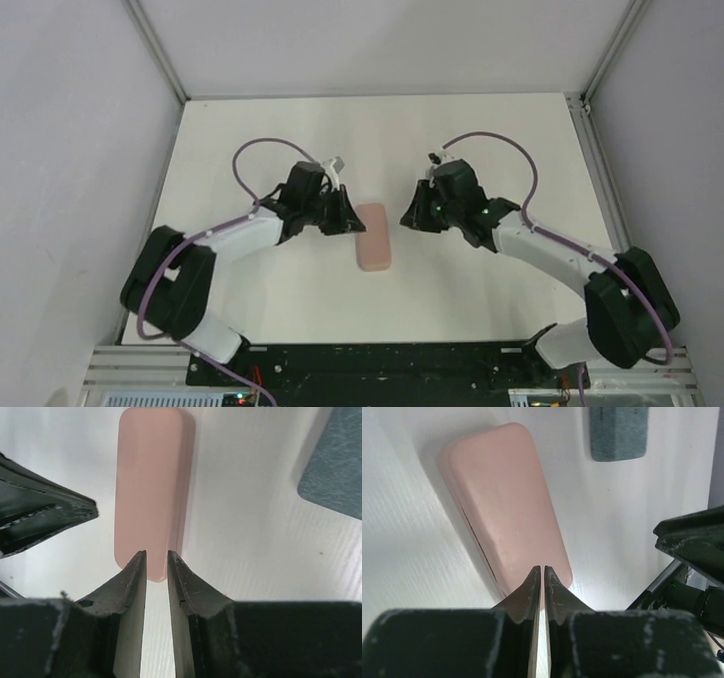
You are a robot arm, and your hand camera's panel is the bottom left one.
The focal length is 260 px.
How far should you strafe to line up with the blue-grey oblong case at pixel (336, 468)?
Right 0.116 metres.

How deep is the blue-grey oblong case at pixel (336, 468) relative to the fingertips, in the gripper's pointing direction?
0.044 metres.

